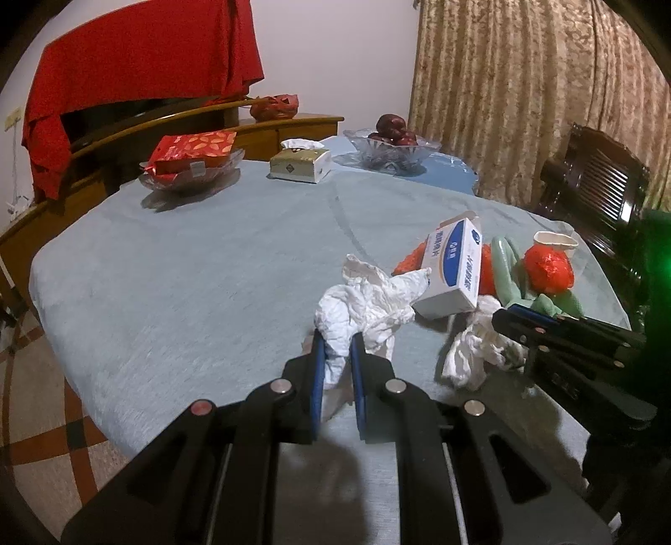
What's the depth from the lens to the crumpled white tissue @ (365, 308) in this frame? 128mm.
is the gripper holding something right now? Yes, there's a crumpled white tissue between its jaws.
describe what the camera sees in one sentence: A black two-jaw gripper holds a crumpled white tissue over a cloth-covered table with boxes, bowls and other small items, with a second robot arm at the right and a red cloth, a curtain and a wooden chair behind.
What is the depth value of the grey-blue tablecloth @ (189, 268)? 290mm.
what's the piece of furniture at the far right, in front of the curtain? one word Chair
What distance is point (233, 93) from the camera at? 858mm.
